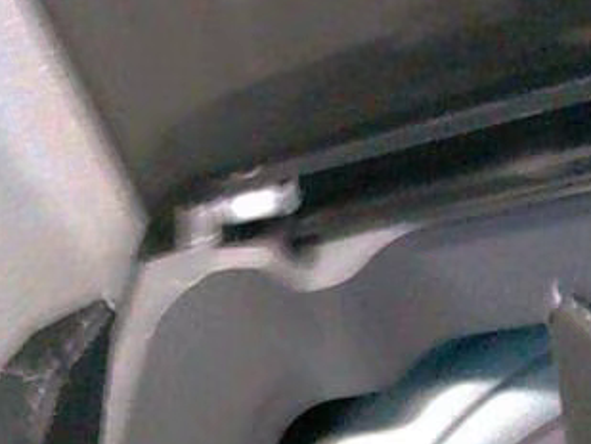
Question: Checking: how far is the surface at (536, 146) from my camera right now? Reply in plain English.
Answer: The picture puts the surface at (536, 146) at a depth of 28.7 cm.

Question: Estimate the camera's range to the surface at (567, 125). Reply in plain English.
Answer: The z-distance from the camera to the surface at (567, 125) is 28.6 cm.

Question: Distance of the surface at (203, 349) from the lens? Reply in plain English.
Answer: In this image, the depth of the surface at (203, 349) is roughly 27.9 cm.

